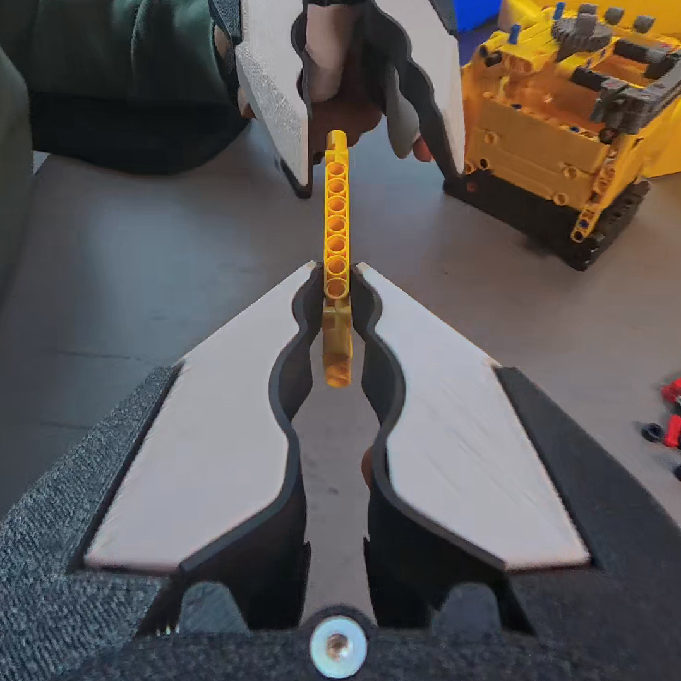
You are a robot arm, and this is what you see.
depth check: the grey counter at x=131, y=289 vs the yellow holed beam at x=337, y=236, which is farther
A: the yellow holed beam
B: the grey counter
B
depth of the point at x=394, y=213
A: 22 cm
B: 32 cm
B
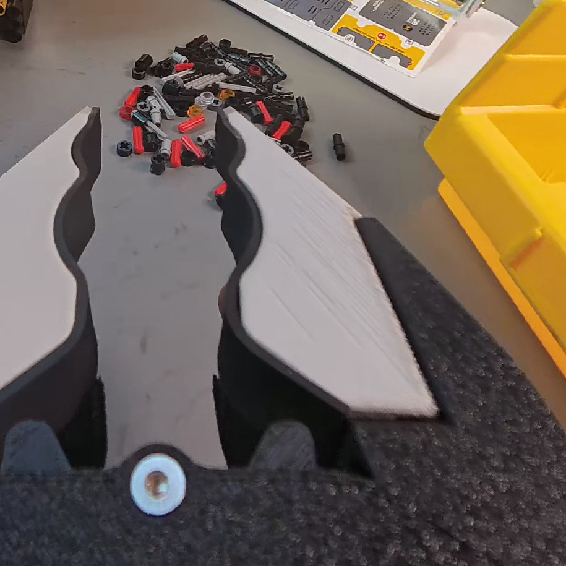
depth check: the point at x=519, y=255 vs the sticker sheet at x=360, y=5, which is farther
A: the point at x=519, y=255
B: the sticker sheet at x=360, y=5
B
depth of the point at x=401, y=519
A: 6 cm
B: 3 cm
A
